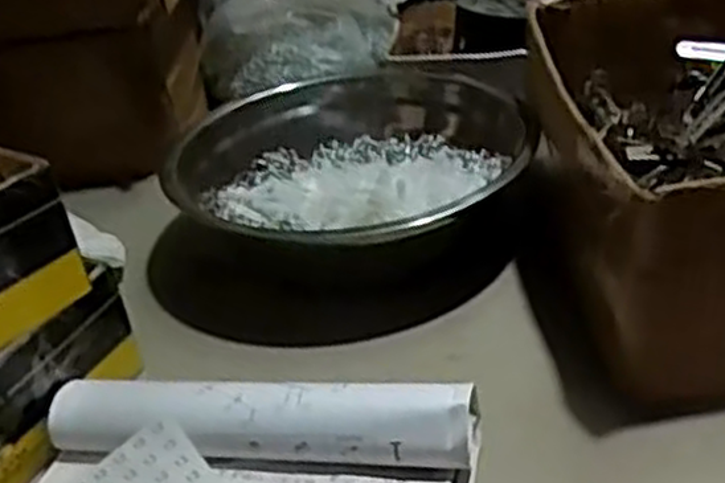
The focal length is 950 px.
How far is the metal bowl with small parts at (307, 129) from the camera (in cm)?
65.3
